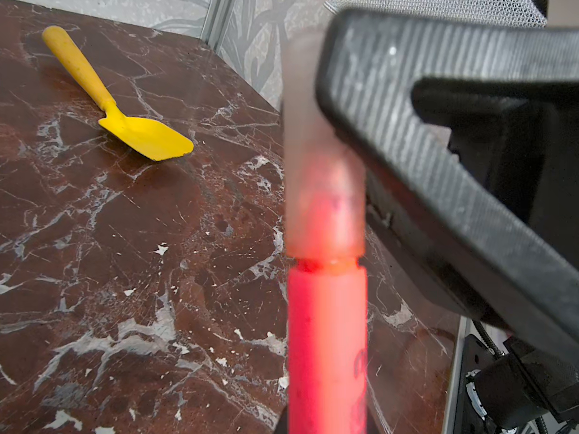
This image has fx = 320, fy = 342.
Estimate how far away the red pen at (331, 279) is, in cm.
5.7
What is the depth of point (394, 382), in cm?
33.8
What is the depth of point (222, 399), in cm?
23.4
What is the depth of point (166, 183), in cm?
34.3
